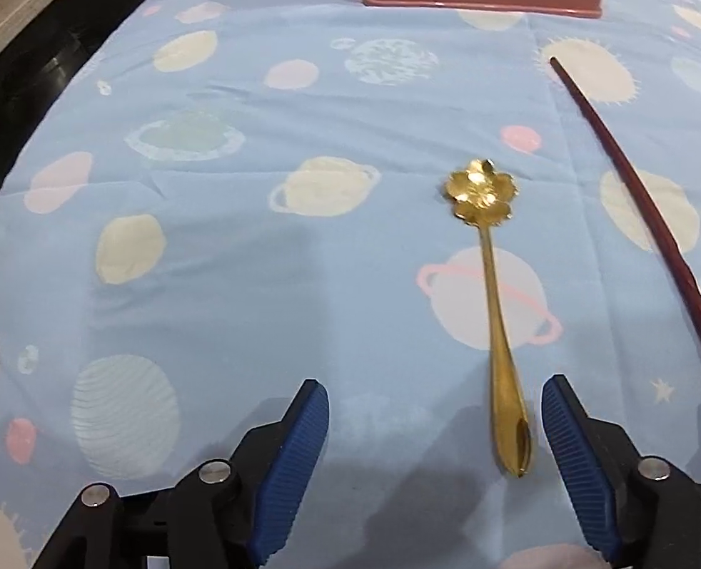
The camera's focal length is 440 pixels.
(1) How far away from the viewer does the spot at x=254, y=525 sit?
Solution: 7.0 cm.
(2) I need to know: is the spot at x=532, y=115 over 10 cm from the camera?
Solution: Yes.
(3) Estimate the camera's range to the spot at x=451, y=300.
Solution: Roughly 15.1 cm.
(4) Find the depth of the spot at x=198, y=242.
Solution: I'd estimate 17.1 cm.
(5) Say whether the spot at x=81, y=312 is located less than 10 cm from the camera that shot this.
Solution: No.
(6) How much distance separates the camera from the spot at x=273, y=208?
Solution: I'd estimate 17.6 cm.
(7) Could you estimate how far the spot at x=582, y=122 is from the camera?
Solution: Around 19.2 cm.
